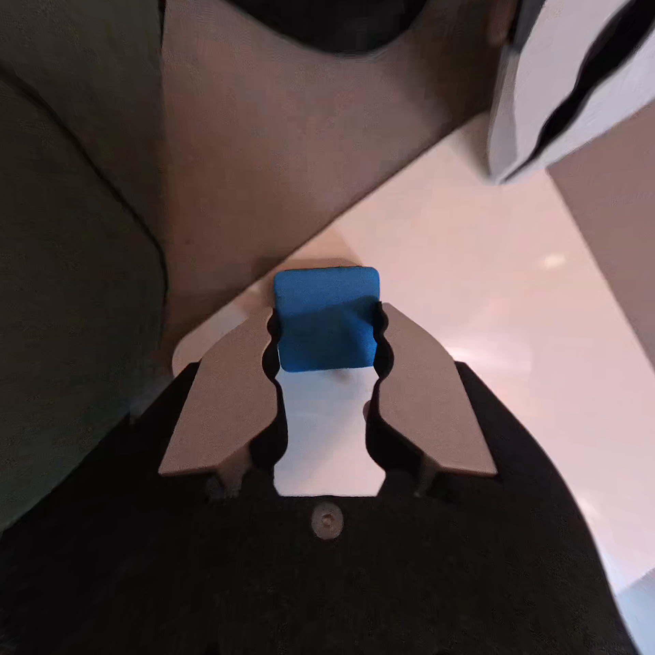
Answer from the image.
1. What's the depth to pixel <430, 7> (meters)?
That's 0.133 m.
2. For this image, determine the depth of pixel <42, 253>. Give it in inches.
The camera is 3.4 in from pixel <42, 253>.
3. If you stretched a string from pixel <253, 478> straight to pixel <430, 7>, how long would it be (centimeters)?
I get 21.2 cm.
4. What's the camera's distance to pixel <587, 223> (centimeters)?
15.3 cm from the camera.
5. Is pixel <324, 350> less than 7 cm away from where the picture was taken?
no
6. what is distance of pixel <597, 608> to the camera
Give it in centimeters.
The depth is 4.3 cm.
